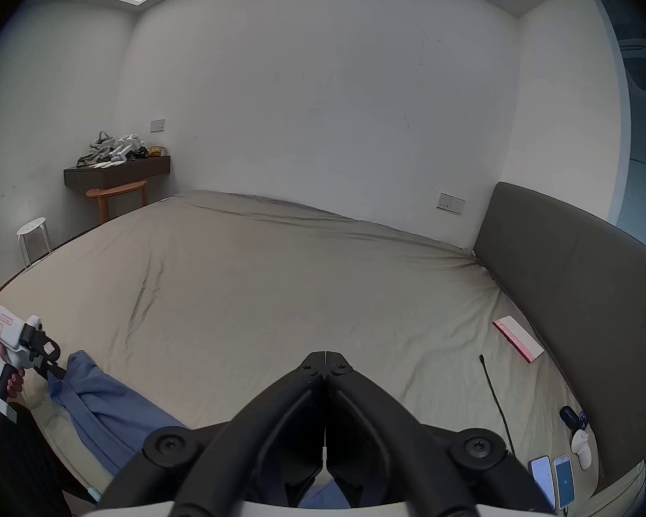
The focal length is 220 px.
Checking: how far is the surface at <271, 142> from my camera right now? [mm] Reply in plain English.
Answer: Measured from the camera, the surface at <271, 142> is 1230 mm away.
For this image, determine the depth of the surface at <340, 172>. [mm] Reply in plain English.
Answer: From the viewpoint of this photo, the surface at <340, 172> is 1249 mm away.
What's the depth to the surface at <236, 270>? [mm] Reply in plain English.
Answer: The camera sees the surface at <236, 270> at a depth of 661 mm.
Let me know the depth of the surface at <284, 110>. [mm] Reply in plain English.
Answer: The surface at <284, 110> has a depth from the camera of 1133 mm.
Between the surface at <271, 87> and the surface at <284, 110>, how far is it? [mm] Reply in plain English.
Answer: The straight-line distance between the surface at <284, 110> and the surface at <271, 87> is 188 mm.
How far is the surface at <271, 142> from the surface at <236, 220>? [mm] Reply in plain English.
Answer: The actual distance between the surface at <271, 142> and the surface at <236, 220> is close to 574 mm.
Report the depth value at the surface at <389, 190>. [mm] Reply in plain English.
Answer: The camera's distance to the surface at <389, 190> comes out to 1245 mm.
